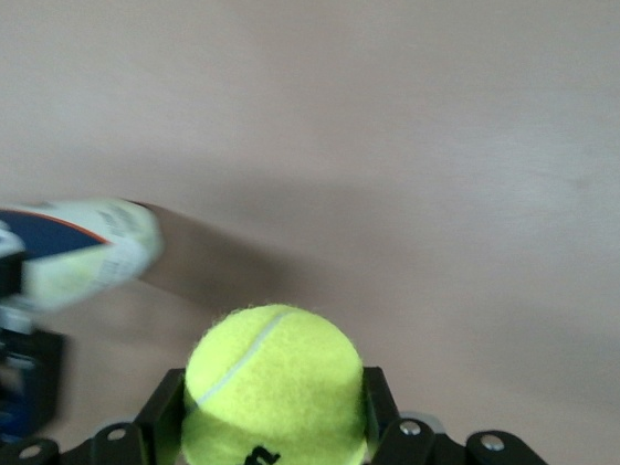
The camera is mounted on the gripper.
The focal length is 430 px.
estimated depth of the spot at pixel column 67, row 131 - 40 cm.
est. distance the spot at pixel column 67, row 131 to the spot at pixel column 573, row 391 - 49 cm.
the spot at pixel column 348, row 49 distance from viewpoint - 34 cm.
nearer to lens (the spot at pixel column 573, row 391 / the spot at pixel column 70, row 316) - The spot at pixel column 573, row 391.
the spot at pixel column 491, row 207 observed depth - 33 cm.
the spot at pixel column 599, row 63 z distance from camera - 31 cm.
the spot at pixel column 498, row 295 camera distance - 34 cm.
